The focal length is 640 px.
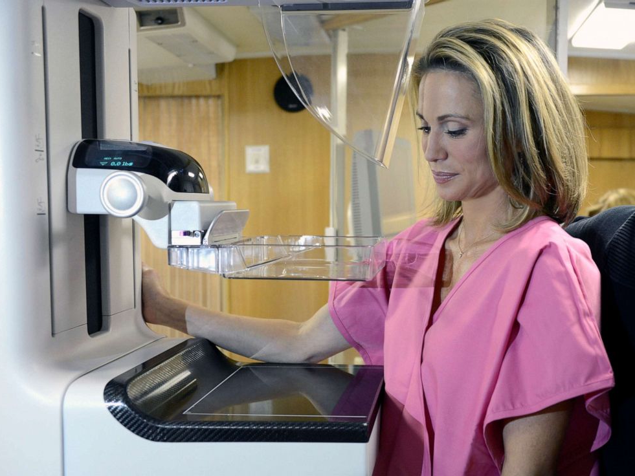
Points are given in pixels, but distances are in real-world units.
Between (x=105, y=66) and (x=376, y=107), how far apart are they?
404 mm

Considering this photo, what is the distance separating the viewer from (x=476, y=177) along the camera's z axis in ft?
3.01

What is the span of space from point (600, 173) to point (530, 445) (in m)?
2.11

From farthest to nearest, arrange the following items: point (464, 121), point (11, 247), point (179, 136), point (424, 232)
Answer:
point (179, 136) → point (424, 232) → point (464, 121) → point (11, 247)

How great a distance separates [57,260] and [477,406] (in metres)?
0.57

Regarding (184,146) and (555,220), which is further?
(184,146)

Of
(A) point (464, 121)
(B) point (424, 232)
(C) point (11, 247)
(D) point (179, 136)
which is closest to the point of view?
(C) point (11, 247)

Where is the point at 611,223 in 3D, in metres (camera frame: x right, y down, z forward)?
(0.41, -0.02, 0.88)

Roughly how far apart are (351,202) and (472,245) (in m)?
1.45

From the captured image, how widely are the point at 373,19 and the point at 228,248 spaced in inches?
13.8

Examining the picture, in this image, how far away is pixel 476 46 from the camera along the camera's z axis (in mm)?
906

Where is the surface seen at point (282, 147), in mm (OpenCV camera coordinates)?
(-200, -520, 3660)

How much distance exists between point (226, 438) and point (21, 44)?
0.51 m

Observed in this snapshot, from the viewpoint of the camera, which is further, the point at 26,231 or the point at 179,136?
the point at 179,136

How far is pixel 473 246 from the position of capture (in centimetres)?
99

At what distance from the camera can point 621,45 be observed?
207cm

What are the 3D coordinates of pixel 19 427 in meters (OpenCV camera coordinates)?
(-0.35, 0.22, 0.74)

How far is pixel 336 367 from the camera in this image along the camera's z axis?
3.15ft

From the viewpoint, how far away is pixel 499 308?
83 centimetres

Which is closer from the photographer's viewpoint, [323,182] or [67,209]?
[67,209]

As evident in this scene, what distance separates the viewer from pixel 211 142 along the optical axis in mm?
3670

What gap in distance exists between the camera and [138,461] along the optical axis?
707 millimetres

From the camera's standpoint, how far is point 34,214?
77 cm
